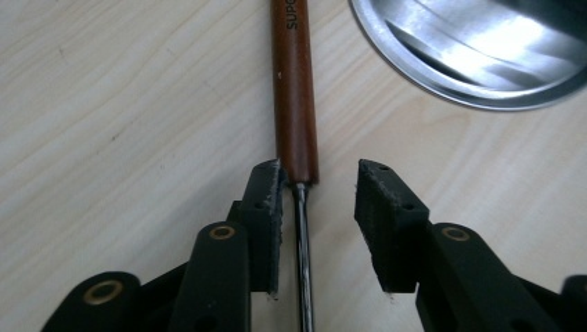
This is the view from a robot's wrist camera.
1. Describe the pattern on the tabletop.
The tabletop has a pale wood-grain pattern with faint streaks.
2. distance from camera to the spot at [254, 94]?
From the lens, the spot at [254, 94] is about 14.2 cm away.
3. Depth reading at the brown wooden handle @ [294, 89]?
In this image, the depth of the brown wooden handle @ [294, 89] is roughly 13.2 cm.
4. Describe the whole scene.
A black two-fingered gripper is open over a pale wood-grain surface. Between its fingers is a tool with a brown handle and a thin metal shaft. Part of a shiny, round-edged metal item shows at the top right.
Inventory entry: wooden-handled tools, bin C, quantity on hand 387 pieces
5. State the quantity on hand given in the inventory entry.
The quantity on hand is 387 pieces.
6. Relative to the camera, is the spot at [548, 62] nearer than the thin metal shaft @ [301, 263]?
no
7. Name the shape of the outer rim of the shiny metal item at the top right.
Curved, like part of a circle
8. What's the camera depth reading for the spot at [4, 91]?
The spot at [4, 91] lies at roughly 13.8 cm from the camera.
